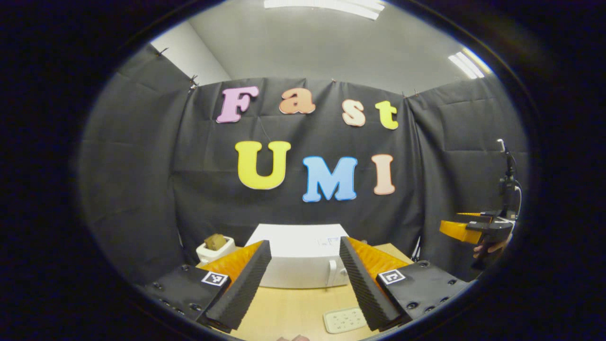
I need to know which of the spot at column 323, row 157 and the white box-shaped microwave oven at column 298, row 258 is farther from the camera. Answer: The spot at column 323, row 157
Need the closer of the spot at column 322, row 216 and the small white holder at column 208, row 253 to the camera. Answer: The small white holder at column 208, row 253
what is distance of the spot at column 292, row 65 to the camera
No need to be exact. Answer: 82 in
Which object has the greater depth, the spot at column 293, row 243 or the spot at column 352, row 220? Answer: The spot at column 352, row 220
Would you say the spot at column 278, row 108 lies more than 20 in from where the camera is? (yes/no) Answer: Yes
Measure how far the small white holder at column 208, row 253 and the white box-shaped microwave oven at column 298, row 258 are from each other. No need to be exact. Answer: 16 in
Say whether the spot at column 310, row 210 is located less than 20 in from the camera that shot this. (yes/no) Answer: No
Let me check the distance from the spot at column 322, row 216 to the spot at column 293, row 243. No need to be exact. Answer: 18 in
